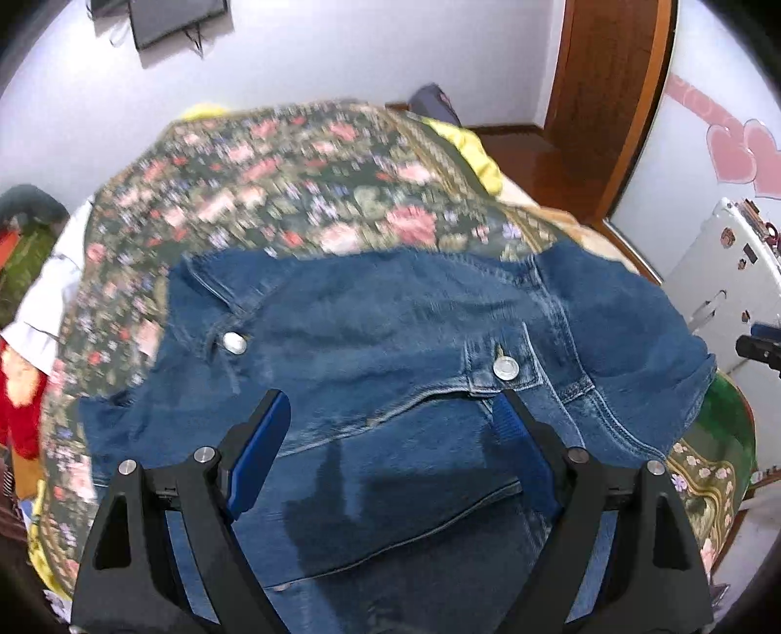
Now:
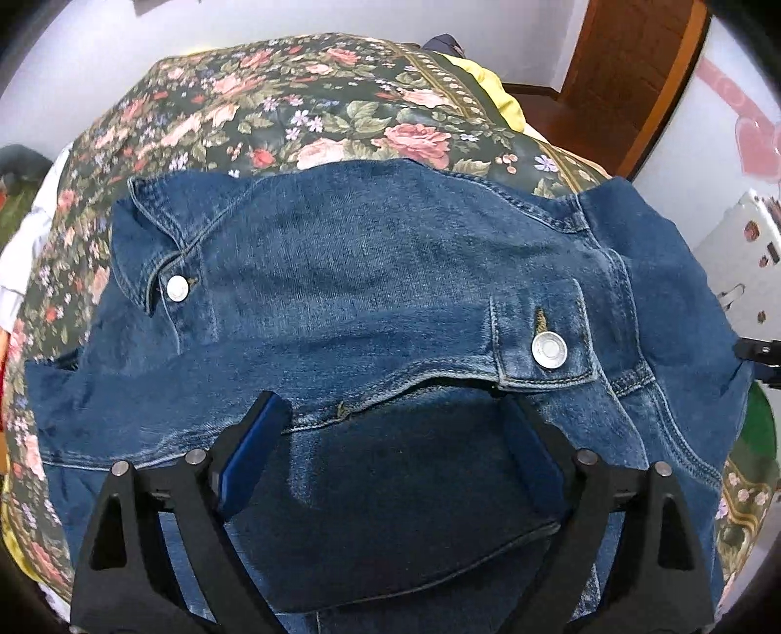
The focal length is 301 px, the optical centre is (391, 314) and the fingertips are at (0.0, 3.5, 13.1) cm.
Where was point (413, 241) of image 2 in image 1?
[412, 307]
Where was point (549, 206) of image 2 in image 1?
[512, 268]
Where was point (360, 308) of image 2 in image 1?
[379, 354]
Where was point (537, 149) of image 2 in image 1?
[505, 219]
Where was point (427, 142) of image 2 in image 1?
[418, 223]
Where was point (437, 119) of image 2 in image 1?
[426, 200]
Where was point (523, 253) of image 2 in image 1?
[489, 308]
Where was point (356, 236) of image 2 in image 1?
[373, 305]
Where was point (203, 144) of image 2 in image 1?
[240, 224]
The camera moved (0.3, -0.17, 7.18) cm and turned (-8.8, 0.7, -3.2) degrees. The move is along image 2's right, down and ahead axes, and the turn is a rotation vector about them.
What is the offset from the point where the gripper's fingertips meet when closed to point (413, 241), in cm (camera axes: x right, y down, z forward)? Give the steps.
In image 1: (412, 307)
Lens distortion: too large to triangulate
Estimated depth ≈ 15.0 cm
Right of the camera = (x - centre x) · depth / focal length = (413 - 391) · 15.0 / 301 = 1.1 cm
Down from the camera = (y - centre y) · depth / focal length = (241 - 314) · 15.0 / 301 = -3.6 cm
Offset = (right, down, depth) - fingertips = (1.1, -3.6, 15.0) - (0.0, 3.5, 13.1) = (1.1, -7.1, 1.9) cm
Would closing now pinch that exact spot? no
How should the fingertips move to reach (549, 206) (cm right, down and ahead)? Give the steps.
In image 1: (512, 268)
Lens distortion: too large to triangulate
Estimated depth ≈ 16.4 cm
Right of the camera ≈ 10.1 cm
Down from the camera ≈ -6.9 cm
Offset = (right, down, depth) - fingertips = (10.1, -6.9, 16.4) - (0.0, 3.5, 13.1) = (10.1, -10.4, 3.3) cm
Would closing now pinch that exact spot? no
